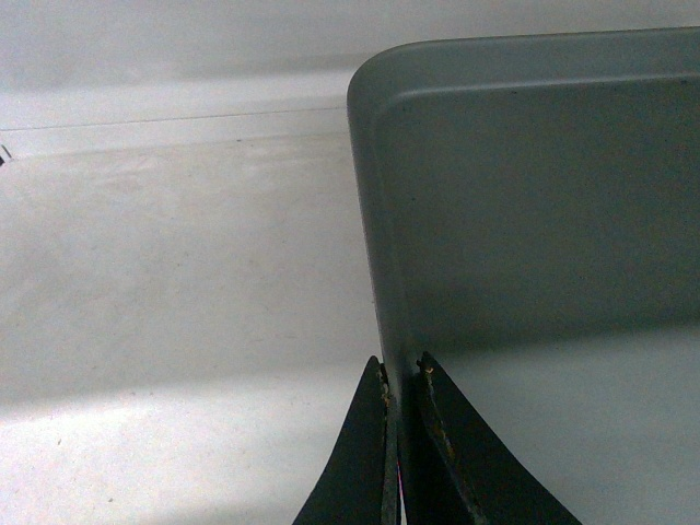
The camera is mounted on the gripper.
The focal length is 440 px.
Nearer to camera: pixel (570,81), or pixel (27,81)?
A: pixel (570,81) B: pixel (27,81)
A
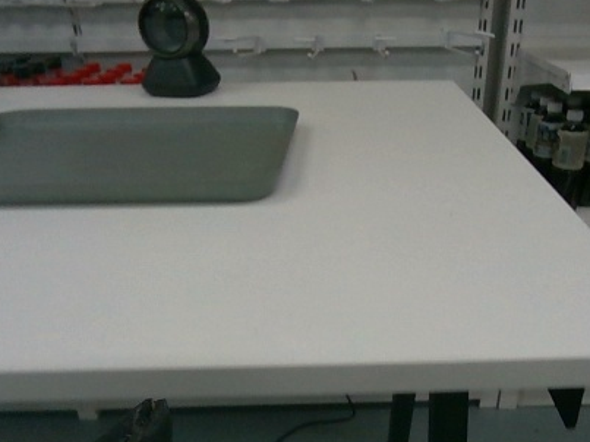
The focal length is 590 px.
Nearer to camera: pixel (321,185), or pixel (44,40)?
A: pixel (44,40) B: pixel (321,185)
B
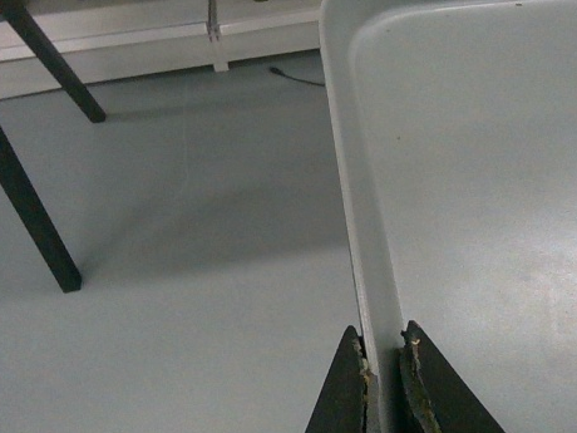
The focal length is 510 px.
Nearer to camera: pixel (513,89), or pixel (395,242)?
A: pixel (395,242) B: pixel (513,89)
A
